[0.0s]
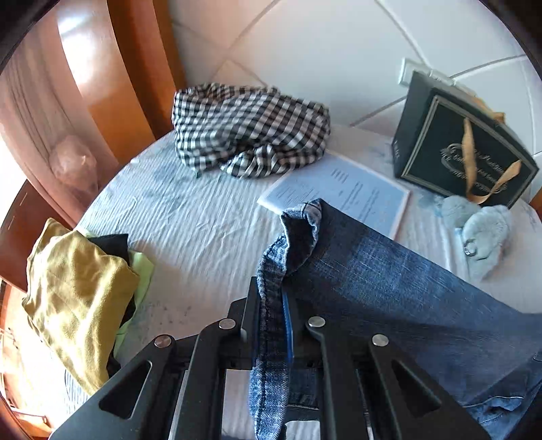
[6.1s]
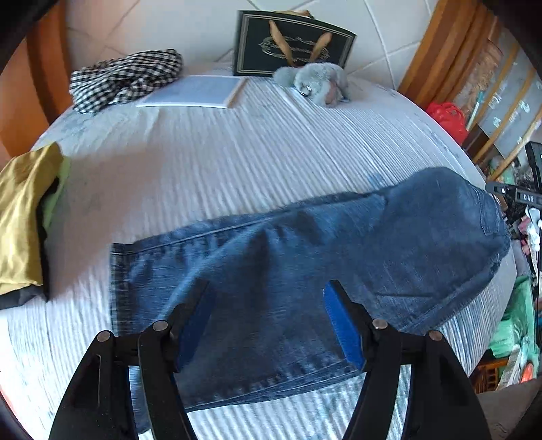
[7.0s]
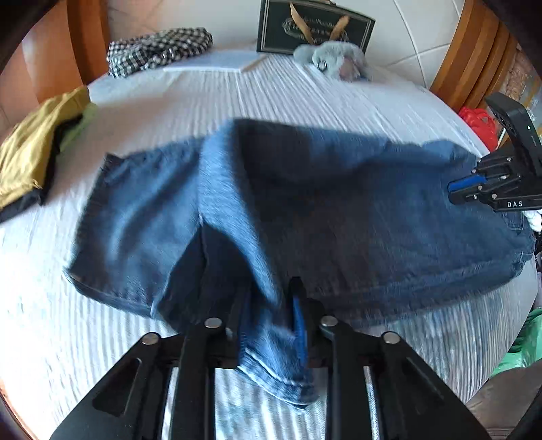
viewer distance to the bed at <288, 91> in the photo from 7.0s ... 10.2 inches
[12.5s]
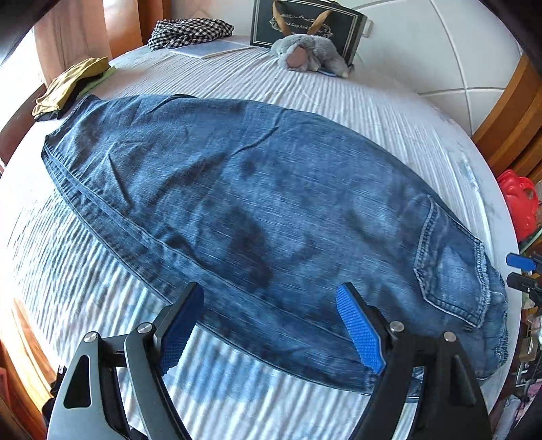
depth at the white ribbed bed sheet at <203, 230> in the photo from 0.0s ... 10.9 inches
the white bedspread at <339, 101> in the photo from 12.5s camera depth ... 12.9 inches
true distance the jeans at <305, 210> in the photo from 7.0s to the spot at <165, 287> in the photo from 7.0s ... 4.3 inches
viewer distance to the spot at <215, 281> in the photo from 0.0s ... 9.3 inches
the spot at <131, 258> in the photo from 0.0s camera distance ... 9.3 inches
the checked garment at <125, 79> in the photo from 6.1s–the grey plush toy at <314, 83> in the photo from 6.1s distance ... 16.2 inches
